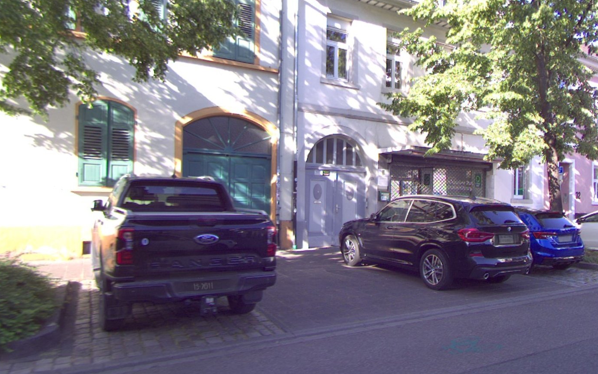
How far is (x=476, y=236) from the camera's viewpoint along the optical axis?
701 centimetres

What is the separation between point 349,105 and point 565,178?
12.9 meters

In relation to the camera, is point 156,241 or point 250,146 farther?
point 250,146

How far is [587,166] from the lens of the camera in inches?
799

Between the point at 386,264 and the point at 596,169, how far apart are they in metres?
17.9

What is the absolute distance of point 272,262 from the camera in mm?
5056

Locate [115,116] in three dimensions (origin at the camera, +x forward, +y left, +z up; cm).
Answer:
(1107, 453, 167)

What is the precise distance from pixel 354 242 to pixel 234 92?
5.60m

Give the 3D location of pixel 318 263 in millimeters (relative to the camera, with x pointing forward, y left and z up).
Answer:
(9854, -469, -1708)

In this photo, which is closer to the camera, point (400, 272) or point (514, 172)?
point (400, 272)

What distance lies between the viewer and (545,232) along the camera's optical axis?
887cm

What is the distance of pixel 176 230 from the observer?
4.52 metres

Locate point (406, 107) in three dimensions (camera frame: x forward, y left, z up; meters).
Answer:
(11.49, -2.95, 2.10)

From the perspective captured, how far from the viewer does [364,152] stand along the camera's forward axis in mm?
14404

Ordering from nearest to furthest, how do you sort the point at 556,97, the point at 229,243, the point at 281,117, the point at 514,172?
the point at 229,243, the point at 556,97, the point at 281,117, the point at 514,172

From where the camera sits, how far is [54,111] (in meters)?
10.5

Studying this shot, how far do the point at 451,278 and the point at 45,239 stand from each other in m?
9.13

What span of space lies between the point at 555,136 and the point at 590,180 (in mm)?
13070

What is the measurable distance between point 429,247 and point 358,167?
23.5ft

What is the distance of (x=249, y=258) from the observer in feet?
16.5

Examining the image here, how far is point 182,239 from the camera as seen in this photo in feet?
15.0

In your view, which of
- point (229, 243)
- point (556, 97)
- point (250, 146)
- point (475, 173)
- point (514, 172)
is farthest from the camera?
point (514, 172)

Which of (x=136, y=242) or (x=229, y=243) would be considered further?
(x=229, y=243)
